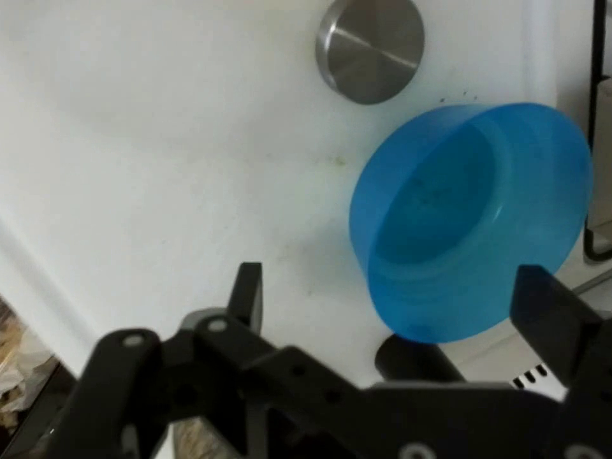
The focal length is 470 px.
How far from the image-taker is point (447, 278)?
0.906 feet

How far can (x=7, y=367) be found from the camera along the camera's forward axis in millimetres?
421

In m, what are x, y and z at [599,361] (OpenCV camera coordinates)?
(0.059, 0.027, 0.096)

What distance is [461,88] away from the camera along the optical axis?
0.23 m

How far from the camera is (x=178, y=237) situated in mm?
215

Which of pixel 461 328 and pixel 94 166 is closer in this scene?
pixel 94 166

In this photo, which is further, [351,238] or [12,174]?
[351,238]

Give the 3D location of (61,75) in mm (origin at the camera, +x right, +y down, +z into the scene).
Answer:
(-90, -56, 170)

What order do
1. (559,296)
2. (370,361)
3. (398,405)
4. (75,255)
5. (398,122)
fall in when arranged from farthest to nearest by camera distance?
1. (370,361)
2. (398,122)
3. (75,255)
4. (559,296)
5. (398,405)

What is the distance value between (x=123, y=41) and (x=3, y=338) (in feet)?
1.24

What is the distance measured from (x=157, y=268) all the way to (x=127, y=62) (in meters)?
0.09

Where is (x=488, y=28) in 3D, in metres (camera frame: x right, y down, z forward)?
(0.085, -0.094, 0.220)

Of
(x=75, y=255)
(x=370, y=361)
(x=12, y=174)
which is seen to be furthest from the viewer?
(x=370, y=361)

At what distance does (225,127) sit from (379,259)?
11.6 centimetres

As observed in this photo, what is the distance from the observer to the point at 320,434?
0.255 feet

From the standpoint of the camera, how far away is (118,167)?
192 millimetres

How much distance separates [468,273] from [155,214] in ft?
0.59

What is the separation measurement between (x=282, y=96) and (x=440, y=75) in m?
0.08

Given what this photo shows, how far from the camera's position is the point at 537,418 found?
0.09m

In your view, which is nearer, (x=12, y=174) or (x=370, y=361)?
(x=12, y=174)

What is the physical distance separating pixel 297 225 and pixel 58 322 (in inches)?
4.77

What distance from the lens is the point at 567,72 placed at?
0.979 feet

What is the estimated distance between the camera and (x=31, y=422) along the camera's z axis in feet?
1.34
